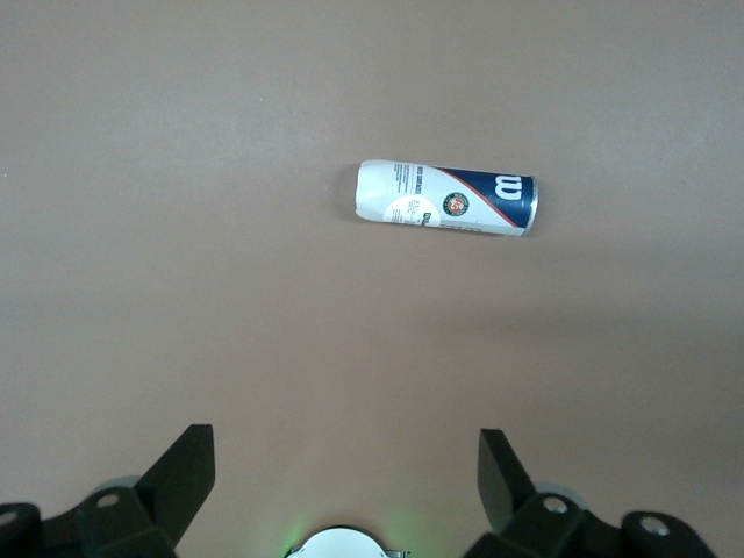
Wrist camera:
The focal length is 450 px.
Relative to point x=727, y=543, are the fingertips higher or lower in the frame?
Higher.

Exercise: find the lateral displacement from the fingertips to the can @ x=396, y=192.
Right 1.4 inches.

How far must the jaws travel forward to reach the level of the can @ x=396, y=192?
14.9 inches.

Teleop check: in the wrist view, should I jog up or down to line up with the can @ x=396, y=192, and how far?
Up 5.4 inches.

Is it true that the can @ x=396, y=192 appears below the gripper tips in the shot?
No.

